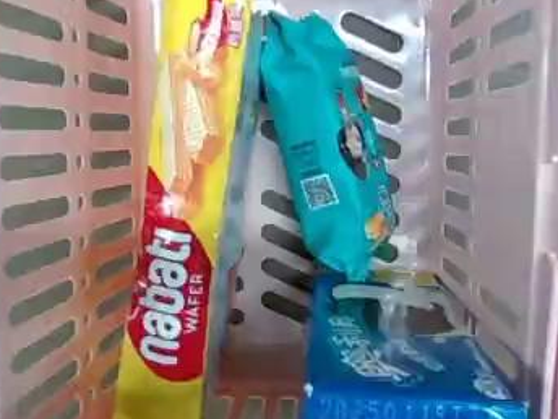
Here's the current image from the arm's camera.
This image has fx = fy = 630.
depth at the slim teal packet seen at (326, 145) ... 11.1 inches
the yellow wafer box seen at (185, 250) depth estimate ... 9.5 inches
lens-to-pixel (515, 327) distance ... 8.2 inches
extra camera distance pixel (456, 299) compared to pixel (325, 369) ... 4.2 inches
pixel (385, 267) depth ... 13.2 inches
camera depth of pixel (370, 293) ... 10.9 inches
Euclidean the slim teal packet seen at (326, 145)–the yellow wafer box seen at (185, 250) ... 3.2 inches
